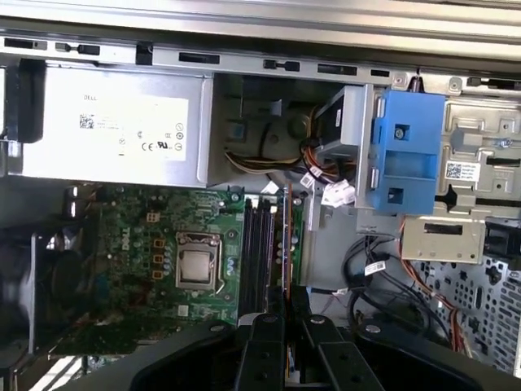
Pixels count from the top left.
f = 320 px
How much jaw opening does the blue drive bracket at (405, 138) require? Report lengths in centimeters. about 4.5 centimeters
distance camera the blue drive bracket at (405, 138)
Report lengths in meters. about 0.220 meters
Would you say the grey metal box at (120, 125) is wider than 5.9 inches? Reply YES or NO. NO
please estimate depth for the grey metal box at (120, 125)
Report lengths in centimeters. about 22.2 centimeters
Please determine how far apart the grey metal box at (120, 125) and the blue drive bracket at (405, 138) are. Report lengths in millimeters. about 198 millimeters
